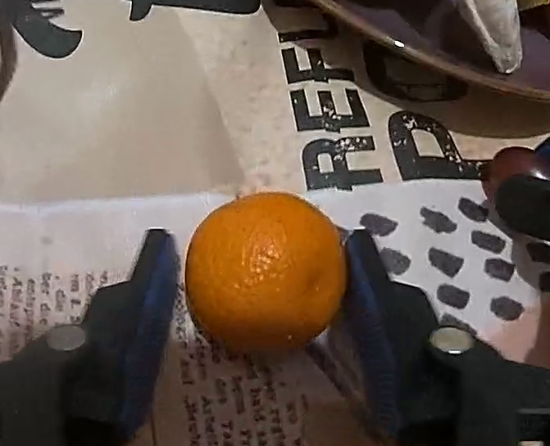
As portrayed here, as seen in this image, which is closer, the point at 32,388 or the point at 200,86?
the point at 32,388

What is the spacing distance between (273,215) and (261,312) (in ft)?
0.067

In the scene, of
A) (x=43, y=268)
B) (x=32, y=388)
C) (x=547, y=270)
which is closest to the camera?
(x=32, y=388)

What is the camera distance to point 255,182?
0.143 metres

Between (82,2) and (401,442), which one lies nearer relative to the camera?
(401,442)

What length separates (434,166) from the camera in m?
0.154

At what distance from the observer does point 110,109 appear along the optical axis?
0.143 meters

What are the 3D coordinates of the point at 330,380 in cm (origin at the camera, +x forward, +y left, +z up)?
(12.3, -1.4, -4.1)

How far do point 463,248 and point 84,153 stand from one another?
11.5 centimetres

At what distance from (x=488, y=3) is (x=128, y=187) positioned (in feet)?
0.397

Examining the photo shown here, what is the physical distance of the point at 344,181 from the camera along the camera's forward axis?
148 mm

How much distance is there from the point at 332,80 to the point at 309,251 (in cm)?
7.7

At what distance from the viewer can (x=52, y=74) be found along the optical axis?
0.143m

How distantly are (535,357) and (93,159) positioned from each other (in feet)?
0.464

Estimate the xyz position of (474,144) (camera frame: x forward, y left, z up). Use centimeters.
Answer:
(16.4, -6.9, 2.5)

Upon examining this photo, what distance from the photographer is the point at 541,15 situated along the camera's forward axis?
183 mm

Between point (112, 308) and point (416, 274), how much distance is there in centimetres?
8.2

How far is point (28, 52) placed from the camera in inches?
5.66

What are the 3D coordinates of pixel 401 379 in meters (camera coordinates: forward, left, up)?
(0.079, -0.020, -0.027)

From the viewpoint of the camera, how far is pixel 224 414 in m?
0.117

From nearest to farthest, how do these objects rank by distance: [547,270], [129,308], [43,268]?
[129,308]
[43,268]
[547,270]

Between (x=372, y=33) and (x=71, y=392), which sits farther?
(x=372, y=33)

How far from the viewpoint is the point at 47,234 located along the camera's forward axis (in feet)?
0.422
